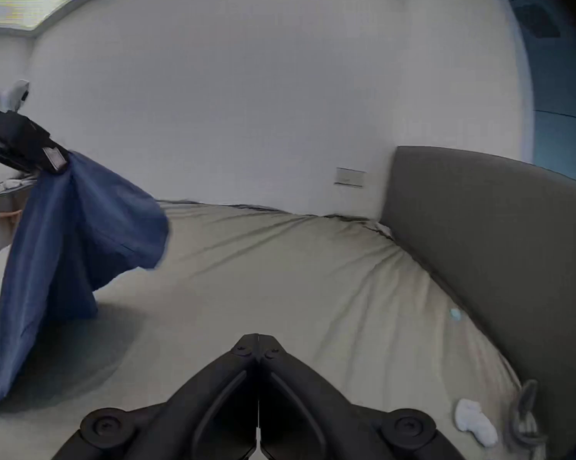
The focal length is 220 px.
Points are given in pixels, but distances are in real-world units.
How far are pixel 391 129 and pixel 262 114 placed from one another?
0.760 meters

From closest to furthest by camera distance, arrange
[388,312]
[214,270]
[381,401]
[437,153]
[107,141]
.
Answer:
1. [381,401]
2. [388,312]
3. [214,270]
4. [437,153]
5. [107,141]

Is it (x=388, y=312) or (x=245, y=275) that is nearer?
(x=388, y=312)

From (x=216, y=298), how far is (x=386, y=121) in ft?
4.267

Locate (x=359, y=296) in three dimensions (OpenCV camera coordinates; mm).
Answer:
(207, 186, 589)

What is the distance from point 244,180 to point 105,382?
3.823 feet

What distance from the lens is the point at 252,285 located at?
1.902 ft

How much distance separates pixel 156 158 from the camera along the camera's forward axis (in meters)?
1.149

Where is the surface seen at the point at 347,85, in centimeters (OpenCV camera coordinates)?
(36.3, -82.8, 106.5)

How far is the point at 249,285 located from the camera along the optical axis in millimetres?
578

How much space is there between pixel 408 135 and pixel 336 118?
0.472 meters

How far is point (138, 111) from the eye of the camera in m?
1.026

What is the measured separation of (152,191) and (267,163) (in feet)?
2.513

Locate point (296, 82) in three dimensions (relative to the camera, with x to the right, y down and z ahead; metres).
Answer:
(0.070, -0.822, 1.057)

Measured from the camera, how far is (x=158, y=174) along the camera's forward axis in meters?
1.184

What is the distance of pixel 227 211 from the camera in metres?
1.169

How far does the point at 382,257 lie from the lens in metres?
0.877

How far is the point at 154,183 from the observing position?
3.948 ft

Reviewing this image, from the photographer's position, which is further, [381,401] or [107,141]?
[107,141]

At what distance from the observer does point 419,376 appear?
33.9 cm

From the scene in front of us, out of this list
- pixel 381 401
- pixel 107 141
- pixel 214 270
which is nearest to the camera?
pixel 381 401

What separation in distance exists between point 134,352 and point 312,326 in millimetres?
384
